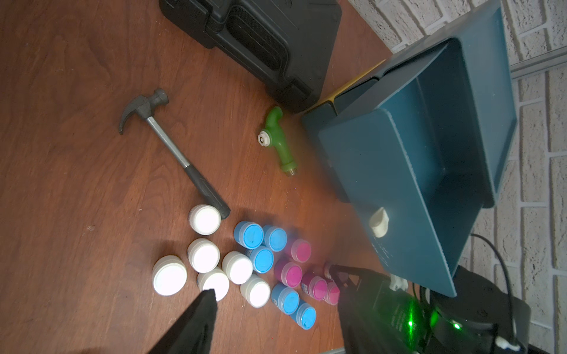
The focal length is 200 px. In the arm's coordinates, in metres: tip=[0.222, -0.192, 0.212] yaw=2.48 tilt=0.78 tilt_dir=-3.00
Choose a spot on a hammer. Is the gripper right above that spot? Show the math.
Hammer: pixel (142, 106)
Where the gripper would land: (197, 235)
Error right in the image ≈ -0.059 m
Error up in the image ≈ 0.139 m
Image right, in the arm's axes = (cos(yaw), sin(yaw)) = (cos(2.48), sin(2.48)) = (-0.789, 0.614)
Image up, in the arm's axes = (-sin(yaw), cos(yaw)) = (-0.614, -0.789)
Move = error right × image right + error up × image up = -0.059 × (-0.789, 0.614) + 0.139 × (-0.614, -0.789) = (-0.039, -0.146) m
Target = tip + move = (0.222, -0.192) + (-0.039, -0.146) = (0.183, -0.338) m
Length of the move = √((-0.039)² + (-0.146)²) = 0.151 m
Lined up (within 0.02 m)? 0.151 ≥ 0.02, so no
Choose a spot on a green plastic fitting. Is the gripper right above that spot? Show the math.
Green plastic fitting: pixel (270, 137)
Where the gripper would land: (197, 235)
Error right in the image ≈ 0.104 m
Error up in the image ≈ 0.128 m
Image right, in the arm's axes = (cos(yaw), sin(yaw)) = (cos(2.48), sin(2.48)) = (-0.789, 0.614)
Image up, in the arm's axes = (-sin(yaw), cos(yaw)) = (-0.614, -0.789)
Move = error right × image right + error up × image up = 0.104 × (-0.789, 0.614) + 0.128 × (-0.614, -0.789) = (-0.161, -0.037) m
Target = tip + move = (0.222, -0.192) + (-0.161, -0.037) = (0.061, -0.229) m
Length of the move = √((-0.161)² + (-0.037)²) = 0.165 m
Lined up (within 0.02 m)? 0.165 ≥ 0.02, so no
